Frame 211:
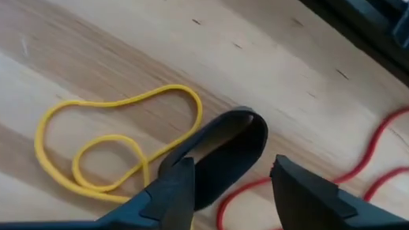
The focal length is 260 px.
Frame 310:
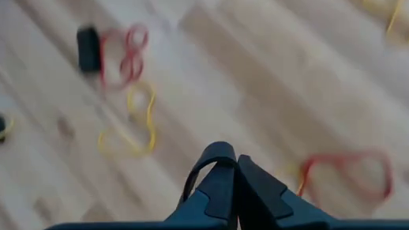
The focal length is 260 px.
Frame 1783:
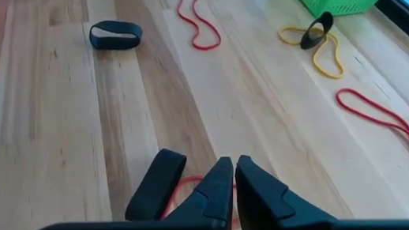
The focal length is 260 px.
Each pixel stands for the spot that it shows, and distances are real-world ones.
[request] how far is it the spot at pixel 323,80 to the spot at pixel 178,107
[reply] About 0.163 m, straight-line.
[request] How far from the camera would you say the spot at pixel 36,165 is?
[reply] Its depth is about 0.201 m.
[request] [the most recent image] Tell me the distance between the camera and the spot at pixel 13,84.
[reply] 0.247 m from the camera.
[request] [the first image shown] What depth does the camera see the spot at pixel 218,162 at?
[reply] About 0.125 m from the camera.
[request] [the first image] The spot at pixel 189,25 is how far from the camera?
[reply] Roughly 0.123 m.
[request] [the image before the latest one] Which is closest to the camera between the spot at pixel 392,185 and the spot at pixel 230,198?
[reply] The spot at pixel 230,198, it seems.
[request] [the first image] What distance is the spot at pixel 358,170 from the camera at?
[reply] About 0.141 m.
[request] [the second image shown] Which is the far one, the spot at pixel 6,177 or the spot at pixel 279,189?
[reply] Looks like the spot at pixel 6,177.
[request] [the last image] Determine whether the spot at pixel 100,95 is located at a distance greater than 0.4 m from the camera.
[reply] no
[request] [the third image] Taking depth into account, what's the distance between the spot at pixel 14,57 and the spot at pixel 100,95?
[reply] About 0.107 m, straight-line.
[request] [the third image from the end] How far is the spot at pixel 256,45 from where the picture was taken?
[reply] 0.129 m or so.
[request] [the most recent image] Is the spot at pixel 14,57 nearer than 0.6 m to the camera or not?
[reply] yes
